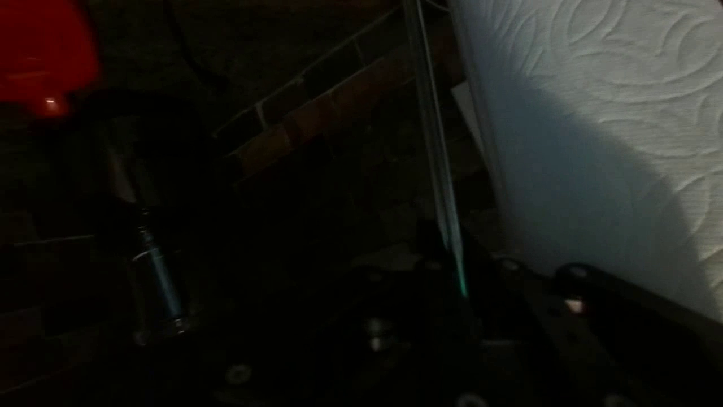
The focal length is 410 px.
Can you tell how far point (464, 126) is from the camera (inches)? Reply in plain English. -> Relative to the camera, point (464, 126) sits at a depth of 20.0 in.
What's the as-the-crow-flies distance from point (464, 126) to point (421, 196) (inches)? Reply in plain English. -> distance from point (464, 126) to point (421, 196) is roughly 4.1 in
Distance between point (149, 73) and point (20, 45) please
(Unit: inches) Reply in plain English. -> Going straight from point (149, 73) to point (20, 45) covers 5.5 in.
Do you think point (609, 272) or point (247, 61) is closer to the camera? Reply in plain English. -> Of point (609, 272) and point (247, 61), nearest the camera position is point (609, 272).
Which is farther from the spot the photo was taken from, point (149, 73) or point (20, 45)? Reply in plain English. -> Between point (20, 45) and point (149, 73), the one that lies farther from the camera is point (149, 73).
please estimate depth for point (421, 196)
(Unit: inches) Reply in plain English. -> Looking through the camera, point (421, 196) is about 21.5 in away.
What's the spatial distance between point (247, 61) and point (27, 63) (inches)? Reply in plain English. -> As the crow flies, point (247, 61) to point (27, 63) is 9.1 in.
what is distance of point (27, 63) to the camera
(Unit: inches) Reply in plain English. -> The camera is separated from point (27, 63) by 14.7 in.
